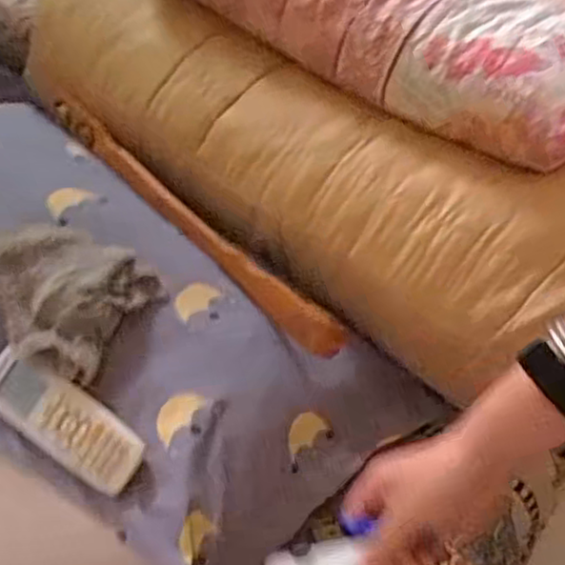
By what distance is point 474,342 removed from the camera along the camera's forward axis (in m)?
0.62

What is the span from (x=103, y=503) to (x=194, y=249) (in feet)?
0.81

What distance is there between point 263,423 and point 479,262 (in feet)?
0.76

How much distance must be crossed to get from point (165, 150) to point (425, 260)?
0.30m

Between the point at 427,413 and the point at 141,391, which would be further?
the point at 427,413

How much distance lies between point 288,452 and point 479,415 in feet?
0.73

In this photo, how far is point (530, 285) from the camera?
606mm

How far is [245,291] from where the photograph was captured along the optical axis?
64.4 centimetres

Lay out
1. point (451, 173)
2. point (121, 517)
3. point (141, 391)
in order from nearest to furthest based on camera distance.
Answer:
point (121, 517) < point (141, 391) < point (451, 173)

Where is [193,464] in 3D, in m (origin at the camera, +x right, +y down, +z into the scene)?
(-0.069, 0.142, 0.552)

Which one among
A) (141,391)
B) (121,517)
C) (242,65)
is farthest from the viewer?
(242,65)

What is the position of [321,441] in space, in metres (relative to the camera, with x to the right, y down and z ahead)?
(0.034, 0.140, 0.625)

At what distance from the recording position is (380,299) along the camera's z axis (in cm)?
63.5

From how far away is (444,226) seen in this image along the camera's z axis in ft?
2.07

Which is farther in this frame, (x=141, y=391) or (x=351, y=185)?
(x=351, y=185)

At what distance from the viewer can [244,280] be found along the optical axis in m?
0.65

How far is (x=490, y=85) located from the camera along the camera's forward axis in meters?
0.63

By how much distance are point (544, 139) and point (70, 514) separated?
1.614 ft

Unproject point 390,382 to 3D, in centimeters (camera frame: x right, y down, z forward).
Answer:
(10.2, 9.5, 67.2)

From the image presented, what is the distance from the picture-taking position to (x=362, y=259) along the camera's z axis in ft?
2.12

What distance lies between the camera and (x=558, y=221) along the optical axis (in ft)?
2.12

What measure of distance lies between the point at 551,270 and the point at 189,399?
0.32m

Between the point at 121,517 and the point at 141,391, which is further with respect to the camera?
the point at 141,391
